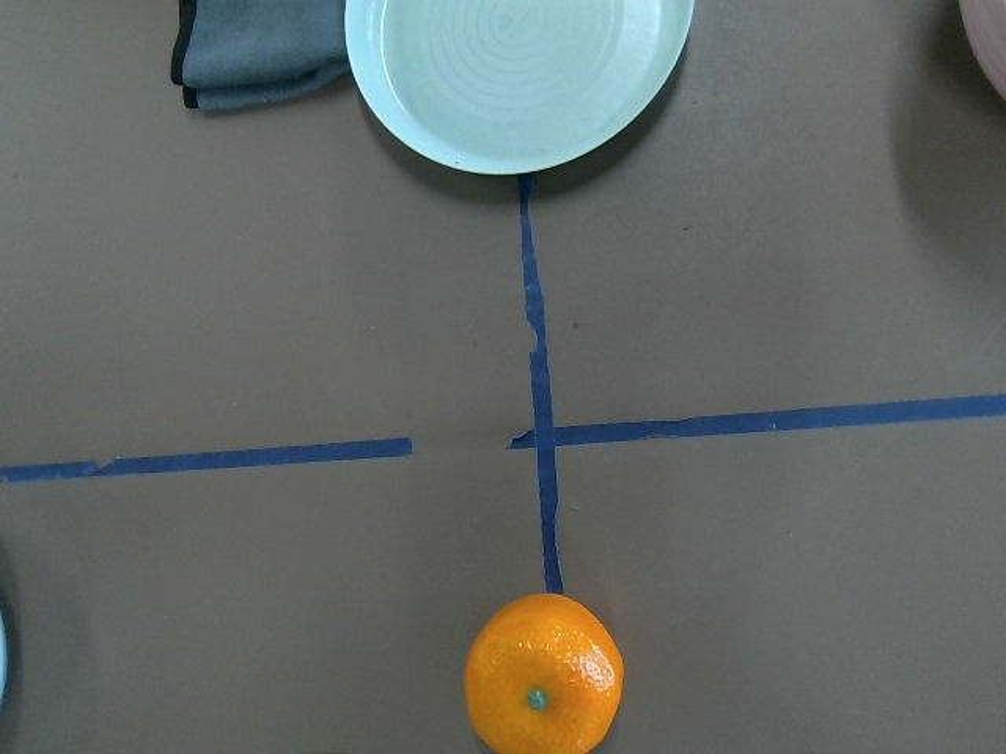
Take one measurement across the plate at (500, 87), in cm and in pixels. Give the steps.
Actual size ≈ 16.3 cm
Edge pixels: (359, 87), (660, 87)
Size in the image = 660 - 359 = 301 px
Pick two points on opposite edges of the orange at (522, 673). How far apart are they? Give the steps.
Actual size ≈ 7.2 cm
Edge pixels: (466, 673), (623, 673)
Size in the image = 623 - 466 = 157 px
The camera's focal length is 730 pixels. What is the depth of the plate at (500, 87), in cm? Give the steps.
Depth = focal length · actual size / size in the image = 730 · 16.3 / 301 = 39.5 cm
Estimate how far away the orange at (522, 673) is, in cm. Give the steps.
Depth = focal length · actual size / size in the image = 730 · 7.2 / 157 = 33.5 cm
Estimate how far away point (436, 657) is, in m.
0.39
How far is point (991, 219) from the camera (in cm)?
34.8
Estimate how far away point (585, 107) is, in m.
0.39
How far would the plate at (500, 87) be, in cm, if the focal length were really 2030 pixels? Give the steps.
Depth = focal length · actual size / size in the image = 2030 · 16.3 / 301 = 109.9 cm
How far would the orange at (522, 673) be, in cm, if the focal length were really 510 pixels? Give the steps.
Depth = focal length · actual size / size in the image = 510 · 7.2 / 157 = 23.4 cm
